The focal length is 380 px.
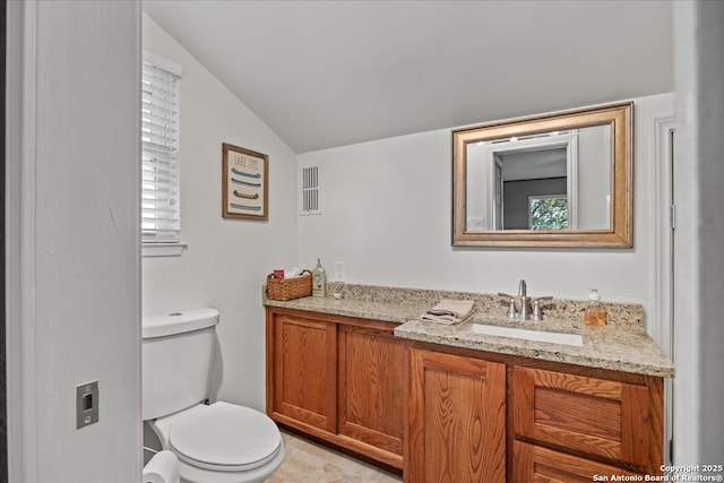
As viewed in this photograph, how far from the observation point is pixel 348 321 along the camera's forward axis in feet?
6.94

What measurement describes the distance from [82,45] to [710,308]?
736 millimetres

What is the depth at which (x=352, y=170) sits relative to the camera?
257cm

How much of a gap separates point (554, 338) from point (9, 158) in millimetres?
1920

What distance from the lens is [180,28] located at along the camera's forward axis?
1974 millimetres

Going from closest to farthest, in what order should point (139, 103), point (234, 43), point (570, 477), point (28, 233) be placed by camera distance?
point (28, 233) < point (139, 103) < point (570, 477) < point (234, 43)

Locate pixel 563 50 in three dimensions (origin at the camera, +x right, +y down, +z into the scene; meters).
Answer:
(0.88, -0.83, 1.65)

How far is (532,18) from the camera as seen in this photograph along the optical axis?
1.56m

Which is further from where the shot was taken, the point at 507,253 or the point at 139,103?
the point at 507,253

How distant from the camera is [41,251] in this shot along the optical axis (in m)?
0.49

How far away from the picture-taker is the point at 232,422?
1.69 metres

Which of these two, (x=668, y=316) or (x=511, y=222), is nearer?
(x=668, y=316)

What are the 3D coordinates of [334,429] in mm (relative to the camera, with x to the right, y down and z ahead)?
(-158, 1072, 2166)

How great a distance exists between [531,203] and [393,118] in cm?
92

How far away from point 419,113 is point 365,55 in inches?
17.9

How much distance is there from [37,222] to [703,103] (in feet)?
2.19

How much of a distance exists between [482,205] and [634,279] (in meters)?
0.80

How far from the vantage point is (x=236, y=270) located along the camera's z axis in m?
2.34

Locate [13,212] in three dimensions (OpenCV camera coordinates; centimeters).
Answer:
(-44, -4, 48)

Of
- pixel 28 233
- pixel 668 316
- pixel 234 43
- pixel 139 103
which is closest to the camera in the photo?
pixel 28 233

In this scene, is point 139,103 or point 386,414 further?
point 386,414

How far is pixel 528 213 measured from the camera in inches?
79.2

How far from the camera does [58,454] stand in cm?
51
